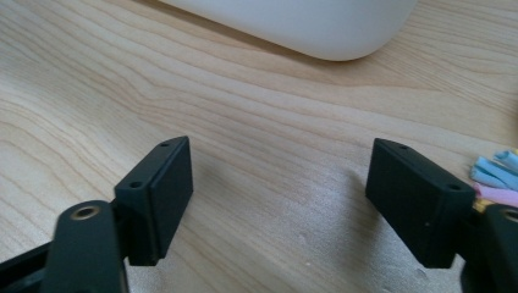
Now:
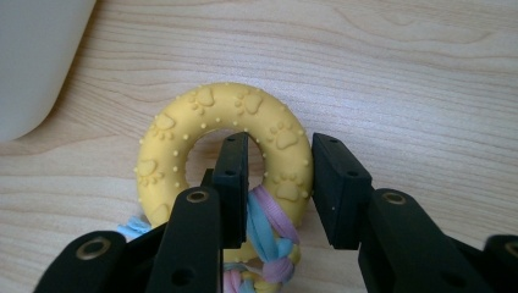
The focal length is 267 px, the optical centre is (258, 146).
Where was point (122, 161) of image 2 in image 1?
[454, 117]
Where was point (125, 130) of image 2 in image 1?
[450, 88]
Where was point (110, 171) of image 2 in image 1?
[440, 122]
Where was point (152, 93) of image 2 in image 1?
[474, 64]
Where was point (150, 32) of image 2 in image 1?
[458, 18]
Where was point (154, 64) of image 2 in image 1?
[470, 42]
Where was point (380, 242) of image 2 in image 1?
on the gripper
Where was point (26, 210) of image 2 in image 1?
[333, 138]
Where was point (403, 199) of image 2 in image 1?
on the gripper
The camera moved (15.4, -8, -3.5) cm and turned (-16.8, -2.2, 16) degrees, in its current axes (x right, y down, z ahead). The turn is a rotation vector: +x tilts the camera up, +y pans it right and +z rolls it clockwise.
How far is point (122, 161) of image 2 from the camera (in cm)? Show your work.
Same point in image 1: (454, 117)
Lens distortion: small
Without the rotation = (454, 117) rotated by (16.8, 2.2, -16) degrees = (464, -34)
Parallax in x = 464 - 122 = 342 px
Pixels from centre = 464 - 258 = 206 px
Depth = (focal length * move right - pixels from centre * move ahead) / parallax = (267 * 15.4 - 206 * (-3.5)) / 342 = (4111.8 - (-721)) / 342 = 4832.8 / 342 = 14.1 cm
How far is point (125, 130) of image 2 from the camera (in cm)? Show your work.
Same point in image 1: (450, 88)
Lens distortion: small
Without the rotation = (450, 88) rotated by (16.8, 2.2, -16) degrees = (457, -71)
Parallax in x = 457 - 125 = 332 px
Pixels from centre = 457 - 258 = 199 px
Depth = (focal length * move right - pixels from centre * move ahead) / parallax = (267 * 15.4 - 199 * (-3.5)) / 332 = (4111.8 - (-696.5)) / 332 = 4808.3 / 332 = 14.5 cm
